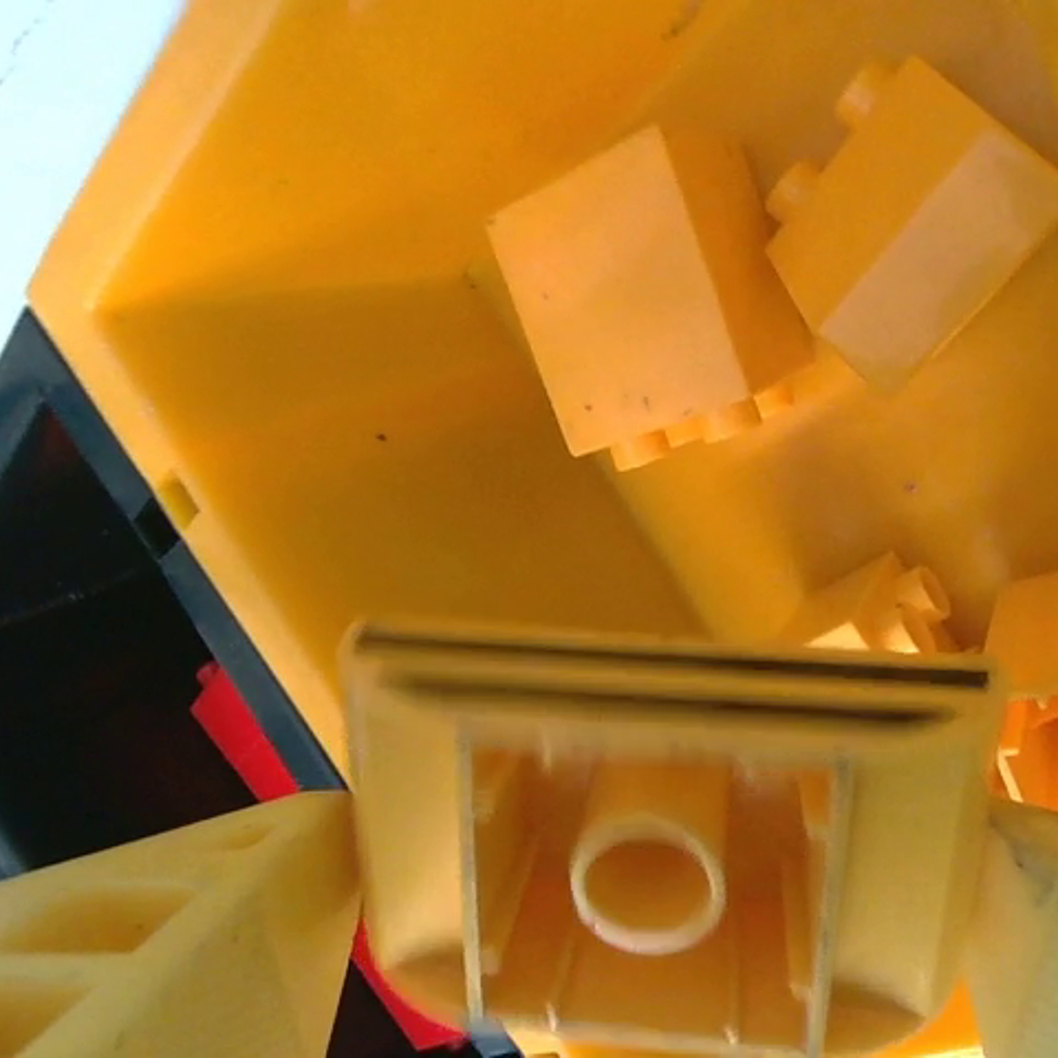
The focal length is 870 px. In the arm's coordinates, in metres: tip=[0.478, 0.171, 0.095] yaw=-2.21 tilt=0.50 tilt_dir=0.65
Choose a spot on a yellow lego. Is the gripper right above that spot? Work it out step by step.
Yellow lego: at (660, 774)
Going straight down, the gripper lands at: (656, 838)
Error right in the picture ~ 0.006 m
Error up in the picture ~ 0.018 m
Picture right, in the arm's axes = (cos(yaw), sin(yaw)) = (cos(-2.21), sin(-2.21)) = (-0.597, -0.803)
Picture up, in the arm's axes = (-sin(yaw), cos(yaw)) = (0.803, -0.597)
Move = error right * picture right + error up * picture up = 0.006 * (-0.597, -0.803) + 0.018 * (0.803, -0.597) = (0.011, -0.016) m
Target = tip + move = (0.478, 0.171) + (0.011, -0.016) = (0.489, 0.155) m
Length of the move = sqrt(0.011**2 + (-0.016)**2) = 0.019 m
Lined up (within 0.02 m)? 0.019 < 0.02, so yes
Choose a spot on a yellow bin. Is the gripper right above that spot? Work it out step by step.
Yellow bin: at (208, 265)
Going straight down, the gripper lands at: (656, 838)
Error right in the picture ~ -0.072 m
Error up in the picture ~ 0.058 m
Picture right, in the arm's axes = (cos(yaw), sin(yaw)) = (cos(-2.21), sin(-2.21)) = (-0.597, -0.803)
Picture up, in the arm's axes = (-sin(yaw), cos(yaw)) = (0.803, -0.597)
Move = error right * picture right + error up * picture up = -0.072 * (-0.597, -0.803) + 0.058 * (0.803, -0.597) = (0.090, 0.023) m
Target = tip + move = (0.478, 0.171) + (0.090, 0.023) = (0.568, 0.194) m
Length of the move = sqrt(0.090**2 + 0.023**2) = 0.093 m
Lined up (within 0.02 m)? 0.093 >= 0.02, so no
